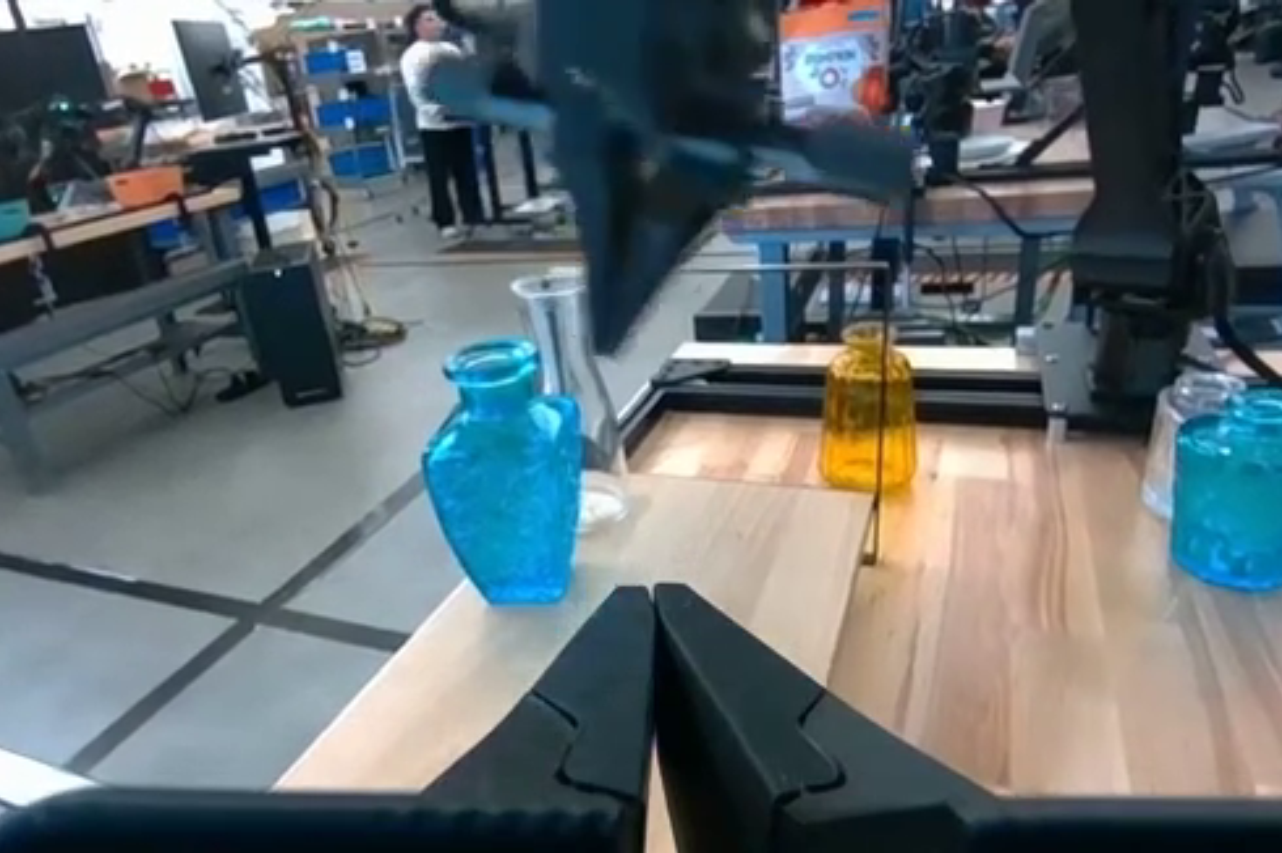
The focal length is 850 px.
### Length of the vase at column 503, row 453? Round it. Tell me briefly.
Roughly 13 cm at its longest.

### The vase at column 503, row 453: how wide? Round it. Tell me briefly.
It measures about 8 cm.

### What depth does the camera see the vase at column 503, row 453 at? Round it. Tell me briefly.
Close to 40 cm.

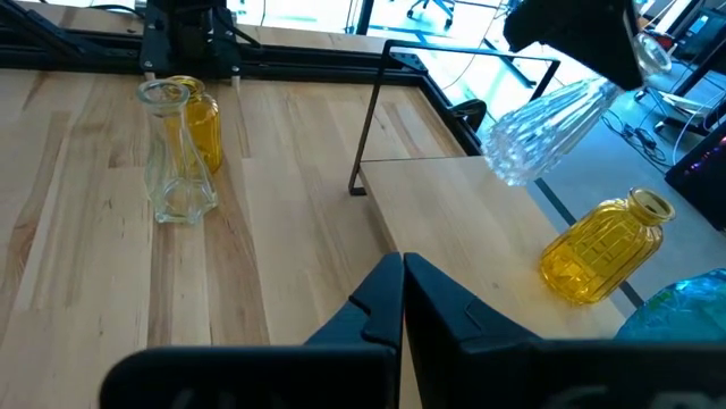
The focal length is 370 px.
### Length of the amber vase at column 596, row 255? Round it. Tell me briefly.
Roughly 11 cm at its longest.

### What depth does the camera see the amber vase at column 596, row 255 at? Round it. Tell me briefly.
Close to 32 cm.

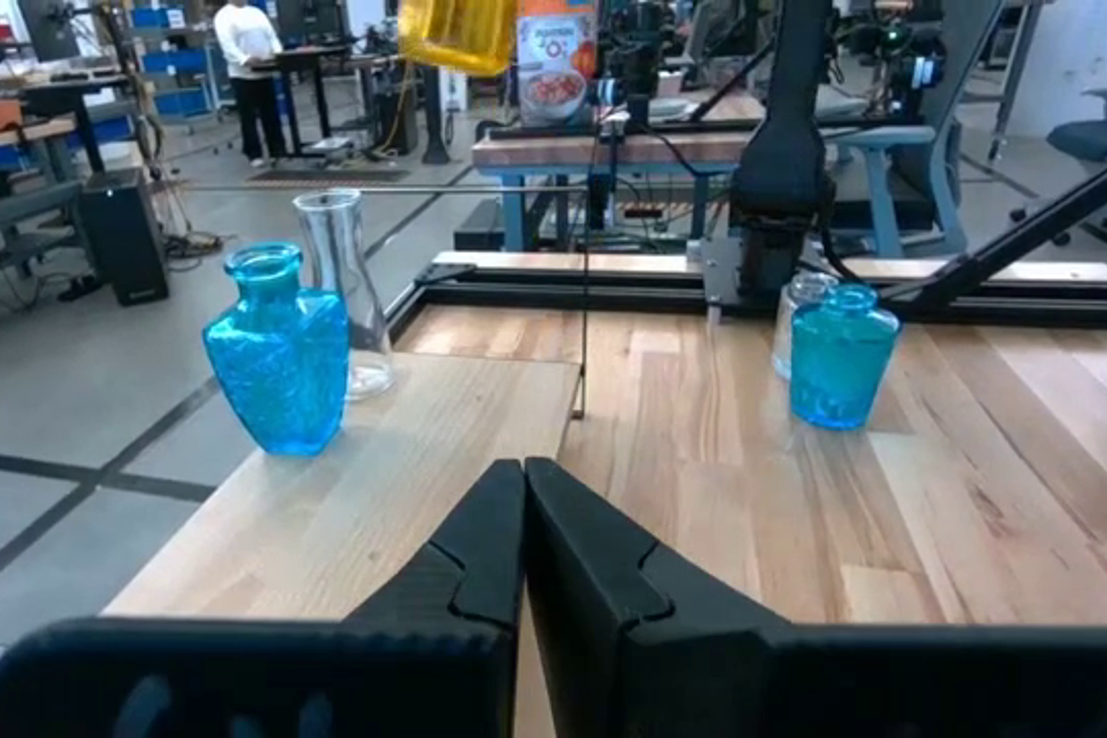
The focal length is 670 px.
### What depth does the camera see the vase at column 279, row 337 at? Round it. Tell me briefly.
Close to 38 cm.

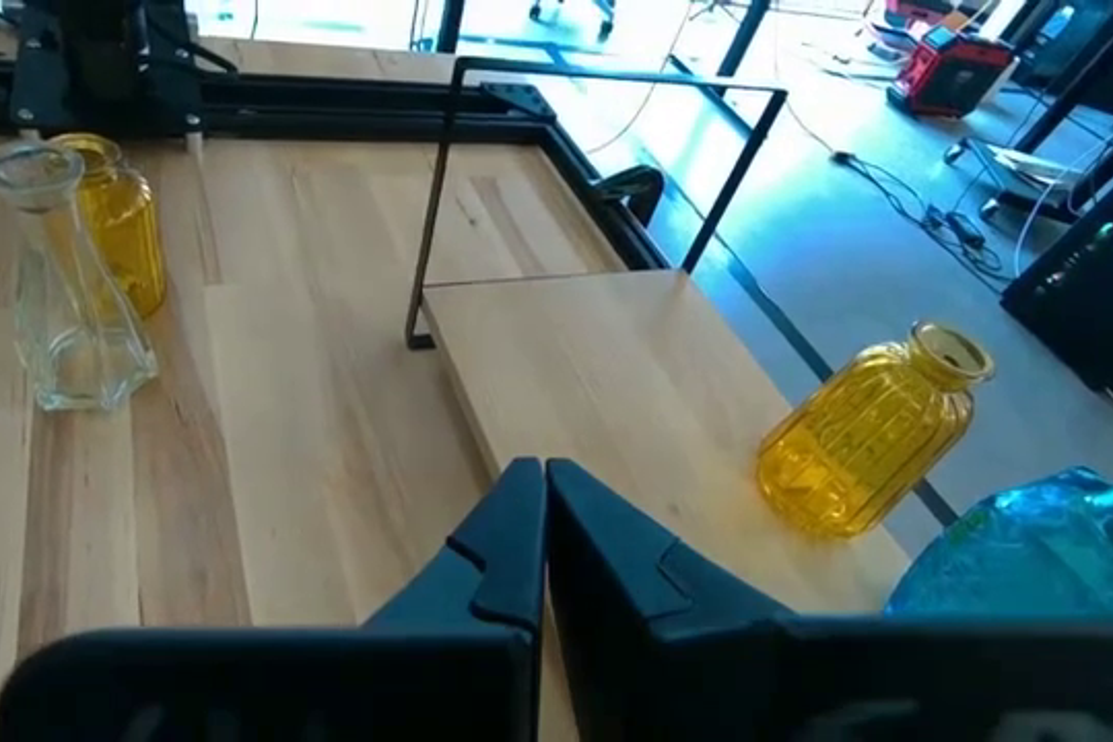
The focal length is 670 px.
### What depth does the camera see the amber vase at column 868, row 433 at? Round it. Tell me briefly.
Close to 30 cm.

